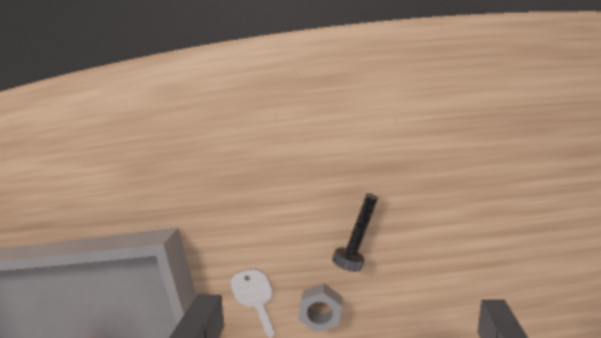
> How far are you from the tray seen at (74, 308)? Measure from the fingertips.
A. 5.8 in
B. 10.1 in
B
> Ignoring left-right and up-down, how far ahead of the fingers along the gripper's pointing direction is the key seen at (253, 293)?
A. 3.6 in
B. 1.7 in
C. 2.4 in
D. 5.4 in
D
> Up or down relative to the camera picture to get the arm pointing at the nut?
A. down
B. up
A
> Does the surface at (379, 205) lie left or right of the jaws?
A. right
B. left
A
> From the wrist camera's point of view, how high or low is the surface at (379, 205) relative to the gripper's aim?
Up by 0.1 in
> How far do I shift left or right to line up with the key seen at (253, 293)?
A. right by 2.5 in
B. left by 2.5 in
B
